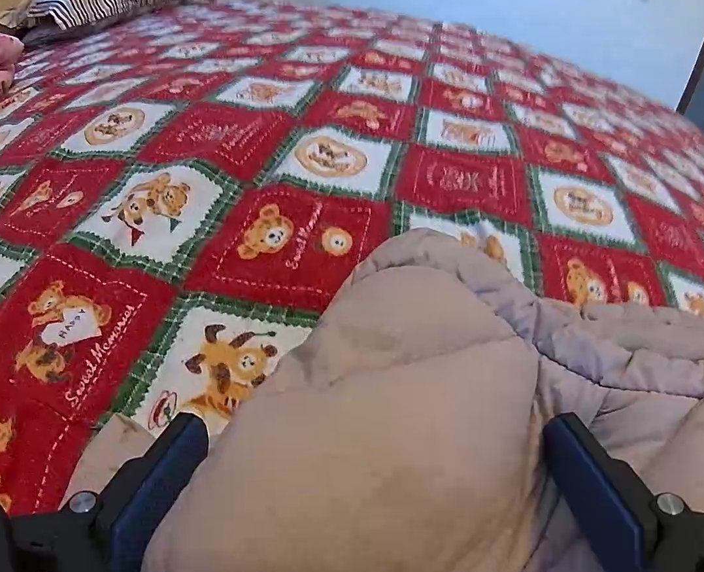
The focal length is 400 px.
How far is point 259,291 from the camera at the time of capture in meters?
0.188

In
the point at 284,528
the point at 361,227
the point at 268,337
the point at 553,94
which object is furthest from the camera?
the point at 553,94

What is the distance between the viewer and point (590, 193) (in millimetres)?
281

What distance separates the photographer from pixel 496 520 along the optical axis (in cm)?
8.0

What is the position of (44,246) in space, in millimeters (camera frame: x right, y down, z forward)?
(-175, -24, 179)

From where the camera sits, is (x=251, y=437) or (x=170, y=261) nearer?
(x=251, y=437)

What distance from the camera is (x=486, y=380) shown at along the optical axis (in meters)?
0.099

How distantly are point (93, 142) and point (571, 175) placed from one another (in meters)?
0.397

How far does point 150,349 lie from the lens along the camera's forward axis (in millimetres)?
154

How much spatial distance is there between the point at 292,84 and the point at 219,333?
0.306 metres

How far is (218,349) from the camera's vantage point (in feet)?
0.529

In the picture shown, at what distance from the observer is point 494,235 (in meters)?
0.232

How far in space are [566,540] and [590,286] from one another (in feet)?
0.562

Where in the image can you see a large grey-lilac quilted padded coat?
(665, 438)

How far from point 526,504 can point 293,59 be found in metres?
0.513

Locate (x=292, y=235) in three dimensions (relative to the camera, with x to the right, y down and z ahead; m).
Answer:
(-0.032, -0.027, 0.217)

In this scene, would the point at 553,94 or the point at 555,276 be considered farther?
the point at 553,94

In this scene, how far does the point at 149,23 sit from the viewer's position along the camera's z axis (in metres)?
0.696
